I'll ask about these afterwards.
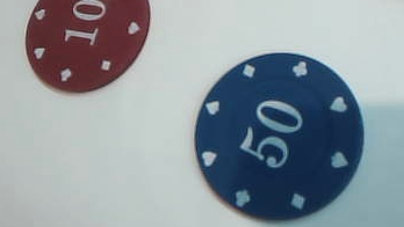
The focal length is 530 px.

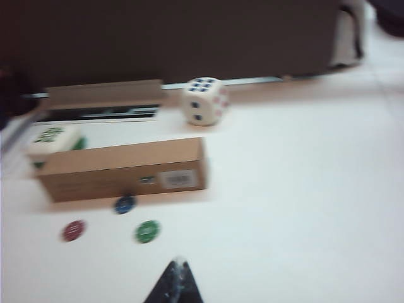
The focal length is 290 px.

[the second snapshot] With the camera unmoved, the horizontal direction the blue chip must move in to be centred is right.
